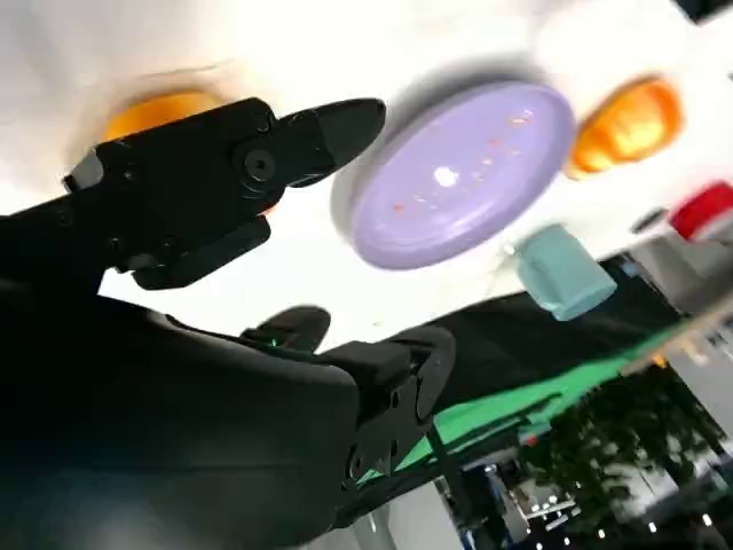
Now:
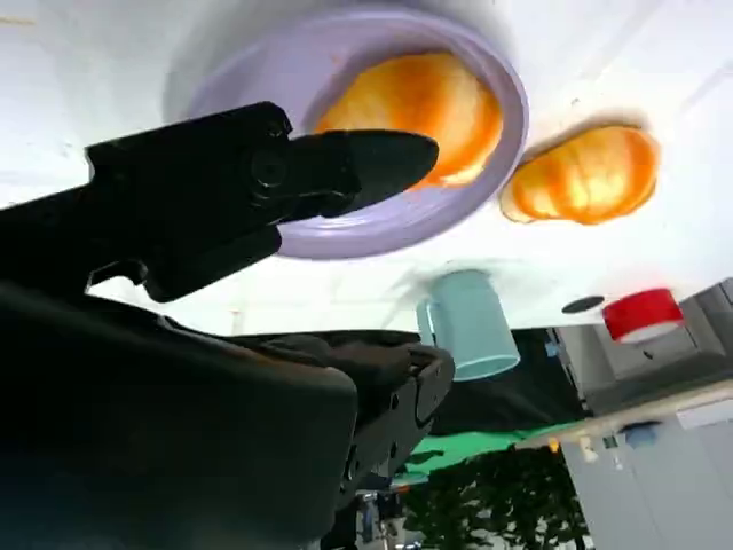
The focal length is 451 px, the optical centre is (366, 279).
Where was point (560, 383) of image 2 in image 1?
[648, 297]
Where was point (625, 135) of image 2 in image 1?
[648, 90]
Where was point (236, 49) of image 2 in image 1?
[382, 146]
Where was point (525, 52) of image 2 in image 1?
[560, 69]
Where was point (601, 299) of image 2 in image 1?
[662, 211]
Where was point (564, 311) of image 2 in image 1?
[632, 231]
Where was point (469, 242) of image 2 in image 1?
[544, 207]
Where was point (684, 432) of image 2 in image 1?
out of view
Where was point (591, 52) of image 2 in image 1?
[606, 49]
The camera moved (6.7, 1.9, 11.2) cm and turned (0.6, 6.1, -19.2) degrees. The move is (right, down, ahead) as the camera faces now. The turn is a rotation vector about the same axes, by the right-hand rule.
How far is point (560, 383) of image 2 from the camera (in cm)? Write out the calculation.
In image 1: (648, 297)
Lens distortion: small
With the camera's turn undone = (648, 297) rotated by (-0.6, -6.1, 19.2) degrees = (566, 380)
Disparity in x = 566 − 560 = 6 px, too small to triangulate
Estimated depth ≈ 102.0 cm
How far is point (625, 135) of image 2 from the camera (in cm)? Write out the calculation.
In image 1: (648, 90)
Lens distortion: small
With the camera's turn undone = (648, 90) rotated by (-0.6, -6.1, 19.2) degrees = (627, 196)
Disparity in y = 196 − 135 = 61 px
Pixels from centre = 196 − 279 = -83 px
Depth = (focal length × move down − pixels from centre × move ahead) / disparity = (451 × 1.9 − (-83) × 11.2) / 61 = (856.9 − (-929.6)) / 61 = 1786.5 / 61 = 29.3 cm
